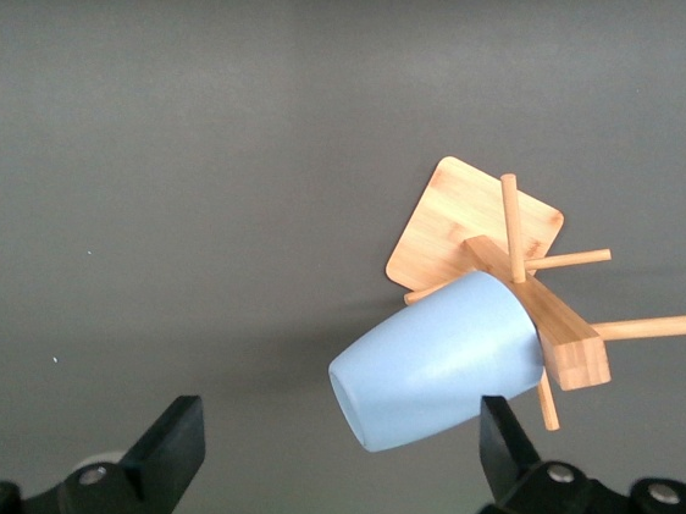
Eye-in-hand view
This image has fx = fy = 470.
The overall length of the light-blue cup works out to 11.7 cm.
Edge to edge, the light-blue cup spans 7.2 cm.
